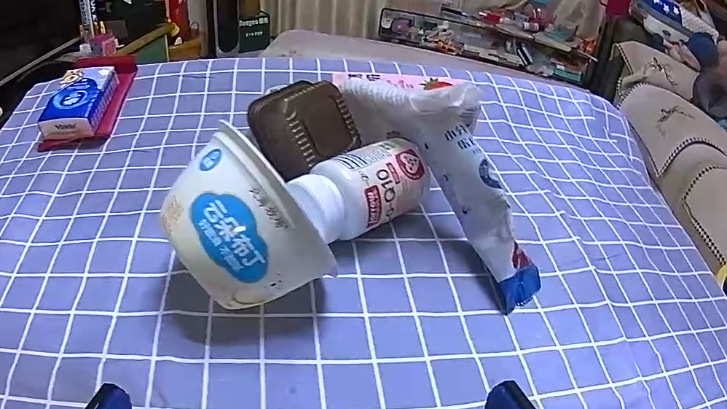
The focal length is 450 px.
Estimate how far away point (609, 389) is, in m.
0.195
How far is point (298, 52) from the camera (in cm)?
208.1
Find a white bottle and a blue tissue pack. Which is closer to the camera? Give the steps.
White bottle: pixel (357, 190), depth ≈ 23.9 cm
Blue tissue pack: pixel (73, 111), depth ≈ 33.2 cm
Compare the depths: 23.9 < 33.2
Closer: white bottle
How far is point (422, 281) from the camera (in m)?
0.248
